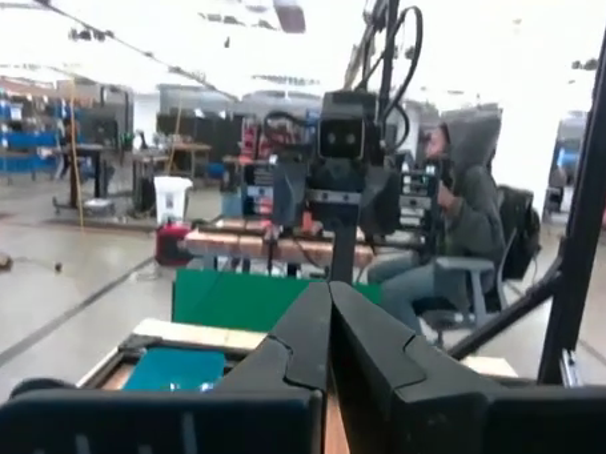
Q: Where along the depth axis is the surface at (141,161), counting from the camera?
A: That's 539 centimeters.
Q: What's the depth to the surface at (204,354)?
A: Roughly 69 centimeters from the viewpoint.
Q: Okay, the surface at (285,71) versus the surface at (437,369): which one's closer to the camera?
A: The surface at (437,369) is closer.
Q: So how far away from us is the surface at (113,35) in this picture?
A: I'd say 502 centimeters.
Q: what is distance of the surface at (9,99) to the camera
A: Looks like 509 centimeters.
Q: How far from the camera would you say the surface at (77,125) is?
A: It's 526 centimeters away.
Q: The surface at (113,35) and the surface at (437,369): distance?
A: Roughly 592 centimeters in a straight line.
